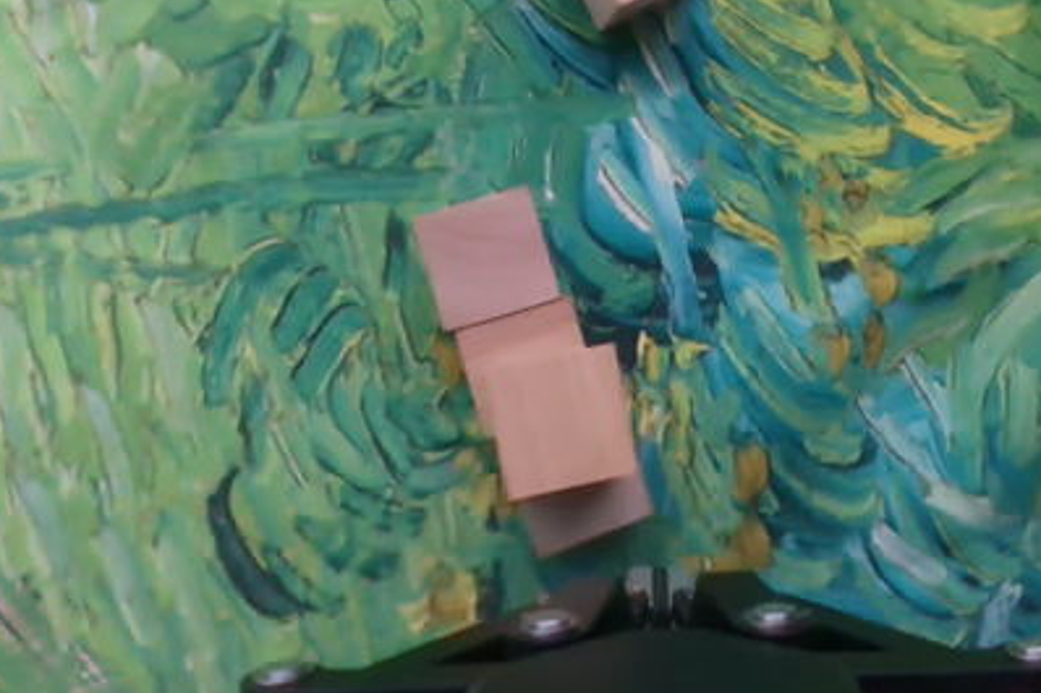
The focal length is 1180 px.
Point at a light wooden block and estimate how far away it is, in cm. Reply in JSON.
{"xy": [550, 396], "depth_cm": 27.0}
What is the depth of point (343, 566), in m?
0.312
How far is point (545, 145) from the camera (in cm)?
32.7
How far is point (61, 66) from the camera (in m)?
0.300
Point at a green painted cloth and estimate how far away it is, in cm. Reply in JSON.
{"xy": [218, 40], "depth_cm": 30.9}
